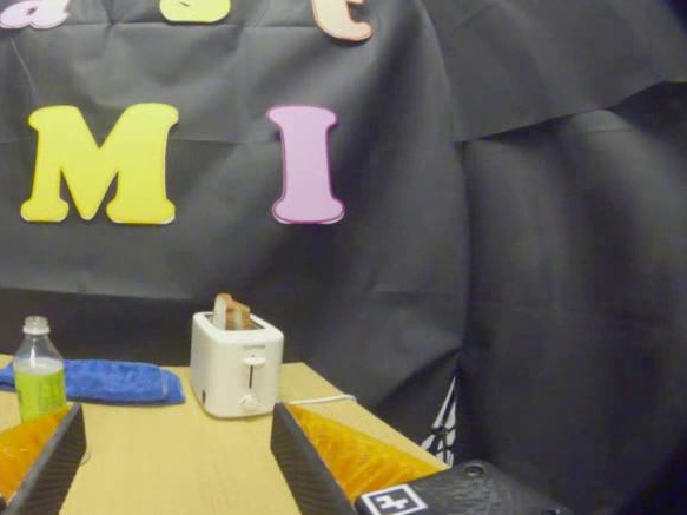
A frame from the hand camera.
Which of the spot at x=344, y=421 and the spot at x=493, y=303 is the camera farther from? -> The spot at x=493, y=303
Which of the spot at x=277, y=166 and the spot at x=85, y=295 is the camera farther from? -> The spot at x=277, y=166
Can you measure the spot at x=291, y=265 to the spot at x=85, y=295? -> 46 centimetres
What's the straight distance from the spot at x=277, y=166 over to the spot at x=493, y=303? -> 61 centimetres
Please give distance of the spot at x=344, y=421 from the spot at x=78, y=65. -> 107 centimetres
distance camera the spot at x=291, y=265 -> 83 centimetres
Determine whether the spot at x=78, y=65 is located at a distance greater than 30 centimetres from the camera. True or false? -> True
